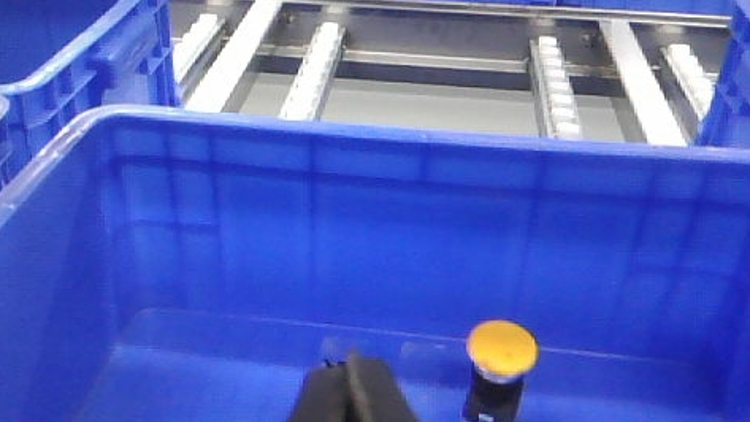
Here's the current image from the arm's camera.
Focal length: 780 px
Query: Give me the depth of the blue bin at (64, 11). Measure in meters. Answer in JSON.
Result: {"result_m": 0.810}
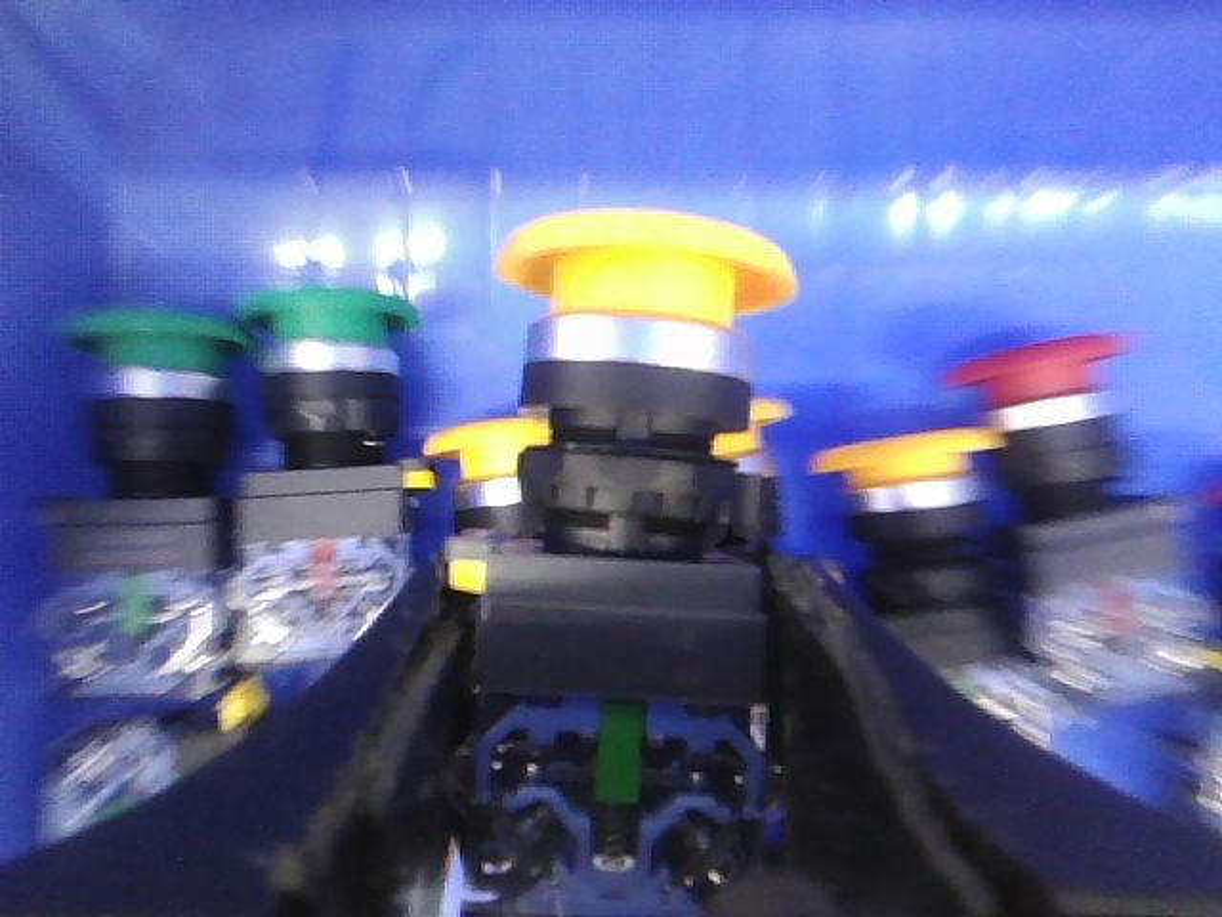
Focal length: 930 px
Query: Give me the depth of the green cap at (333, 314). Measure in meters. Answer in JSON.
Result: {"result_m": 0.195}
